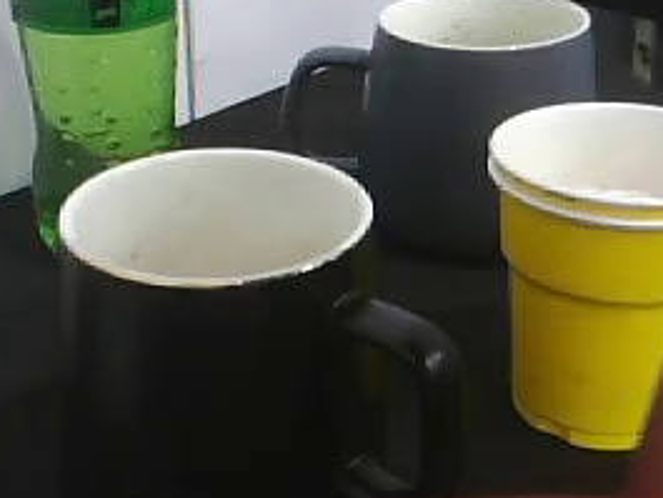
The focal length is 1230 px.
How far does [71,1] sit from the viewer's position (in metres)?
0.423

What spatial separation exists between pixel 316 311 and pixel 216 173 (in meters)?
0.073

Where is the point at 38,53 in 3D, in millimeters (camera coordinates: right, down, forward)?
(-106, -71, 439)

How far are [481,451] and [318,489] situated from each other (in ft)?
0.246

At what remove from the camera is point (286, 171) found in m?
0.343

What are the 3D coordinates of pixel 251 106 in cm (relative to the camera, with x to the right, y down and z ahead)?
(-4.1, -7.3, 63.2)

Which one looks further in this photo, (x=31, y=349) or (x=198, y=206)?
(x=31, y=349)

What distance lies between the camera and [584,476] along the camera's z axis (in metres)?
0.358

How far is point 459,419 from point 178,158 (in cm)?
11.2

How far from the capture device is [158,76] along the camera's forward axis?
45.5 cm

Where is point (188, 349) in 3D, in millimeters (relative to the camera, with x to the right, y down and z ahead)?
(-33, 23, 284)

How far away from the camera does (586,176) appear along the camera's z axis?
38.3 cm

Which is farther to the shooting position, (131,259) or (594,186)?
(594,186)

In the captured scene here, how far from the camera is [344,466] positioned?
12.27 inches

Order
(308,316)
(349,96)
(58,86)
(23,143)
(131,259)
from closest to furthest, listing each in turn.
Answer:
(308,316) → (131,259) → (58,86) → (23,143) → (349,96)

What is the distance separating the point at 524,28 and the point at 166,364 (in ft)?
0.826

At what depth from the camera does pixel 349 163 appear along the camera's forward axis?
525 mm

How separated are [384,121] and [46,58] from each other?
0.131 metres

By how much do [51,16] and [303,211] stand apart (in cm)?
14.7

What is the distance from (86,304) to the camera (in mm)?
291

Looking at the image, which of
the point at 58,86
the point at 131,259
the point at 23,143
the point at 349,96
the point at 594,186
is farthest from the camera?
the point at 349,96

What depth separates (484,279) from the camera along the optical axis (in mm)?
463

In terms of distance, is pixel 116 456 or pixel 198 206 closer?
pixel 116 456
